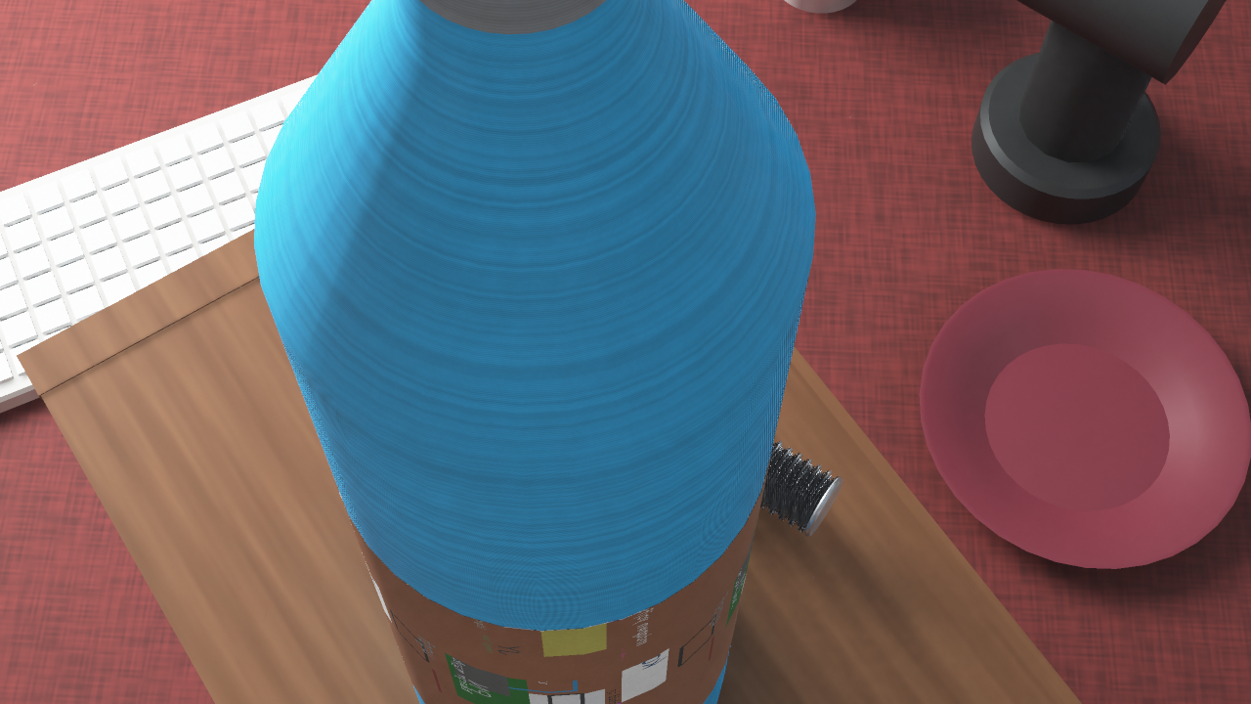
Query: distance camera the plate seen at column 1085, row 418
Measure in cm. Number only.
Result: 90.0
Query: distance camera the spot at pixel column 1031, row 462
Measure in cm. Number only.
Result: 88.8
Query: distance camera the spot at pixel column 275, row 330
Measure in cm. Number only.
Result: 51.4
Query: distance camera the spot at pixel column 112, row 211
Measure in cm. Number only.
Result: 94.0
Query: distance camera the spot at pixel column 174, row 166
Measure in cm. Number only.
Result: 95.5
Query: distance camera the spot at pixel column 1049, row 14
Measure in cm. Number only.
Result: 84.6
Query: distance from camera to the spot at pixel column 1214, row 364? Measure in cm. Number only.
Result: 90.0
